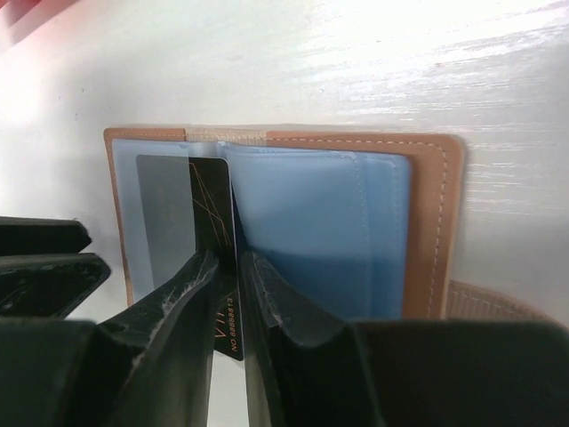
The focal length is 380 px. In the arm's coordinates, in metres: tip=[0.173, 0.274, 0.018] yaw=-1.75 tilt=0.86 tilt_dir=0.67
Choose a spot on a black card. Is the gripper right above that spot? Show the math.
Black card: at (211, 200)
Where the gripper would land: (231, 257)
Gap right in the picture ~ -0.012 m
Gap up in the picture ~ 0.020 m
Picture right, in the arm's axes = (cos(yaw), sin(yaw)) = (cos(-1.75), sin(-1.75)) = (-0.178, -0.984)
Picture up, in the arm's axes = (-sin(yaw), cos(yaw)) = (0.984, -0.178)
Move = gap right * picture right + gap up * picture up = -0.012 * (-0.178, -0.984) + 0.020 * (0.984, -0.178) = (0.022, 0.008) m
Goal = tip + move = (0.173, 0.274) + (0.022, 0.008) = (0.195, 0.282) m
Length of the move = sqrt(0.022**2 + 0.008**2) = 0.023 m
Lined up (within 0.02 m)? 0.023 >= 0.02, so no
